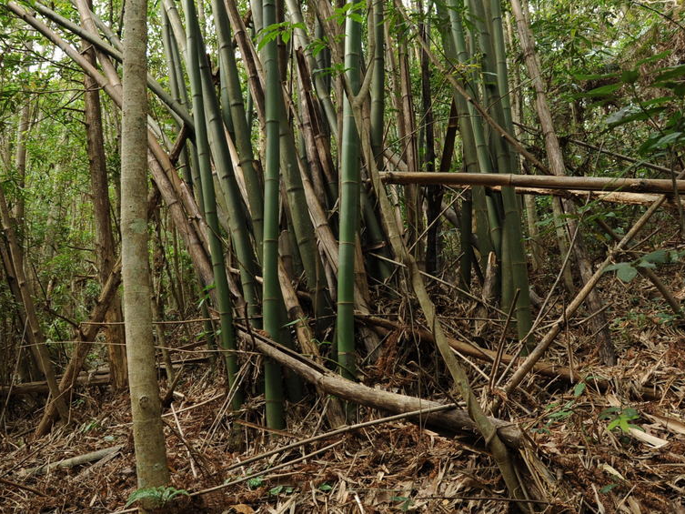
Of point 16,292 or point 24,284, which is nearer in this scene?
point 24,284

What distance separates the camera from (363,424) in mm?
1693

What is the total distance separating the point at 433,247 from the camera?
2.96 meters

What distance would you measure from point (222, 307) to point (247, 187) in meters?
0.61

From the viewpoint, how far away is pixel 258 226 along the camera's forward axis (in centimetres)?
264

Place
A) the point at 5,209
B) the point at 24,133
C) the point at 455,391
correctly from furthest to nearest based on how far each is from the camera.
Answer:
the point at 24,133 → the point at 5,209 → the point at 455,391

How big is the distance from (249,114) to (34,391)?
2.95m

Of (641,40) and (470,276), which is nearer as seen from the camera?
(470,276)

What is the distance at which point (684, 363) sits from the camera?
222cm

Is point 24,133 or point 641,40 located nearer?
point 641,40

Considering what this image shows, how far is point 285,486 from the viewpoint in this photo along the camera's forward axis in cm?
206

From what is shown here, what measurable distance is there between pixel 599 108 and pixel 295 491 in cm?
510

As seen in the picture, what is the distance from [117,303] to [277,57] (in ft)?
9.56

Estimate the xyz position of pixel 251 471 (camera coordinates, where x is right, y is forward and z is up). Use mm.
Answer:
(-378, 2191, -891)

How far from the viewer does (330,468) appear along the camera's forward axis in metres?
2.08

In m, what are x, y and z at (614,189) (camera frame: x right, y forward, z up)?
(0.91, 1.76, 0.22)

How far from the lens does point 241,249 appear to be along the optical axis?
2.66 metres

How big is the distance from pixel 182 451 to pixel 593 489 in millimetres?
1768

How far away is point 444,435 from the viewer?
5.80 feet

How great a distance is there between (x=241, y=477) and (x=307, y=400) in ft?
1.80

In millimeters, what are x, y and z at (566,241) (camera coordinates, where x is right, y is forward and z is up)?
(1528, 3618, 106)

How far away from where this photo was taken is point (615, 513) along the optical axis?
59.1 inches

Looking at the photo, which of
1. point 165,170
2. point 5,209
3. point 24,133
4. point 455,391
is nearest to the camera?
point 455,391
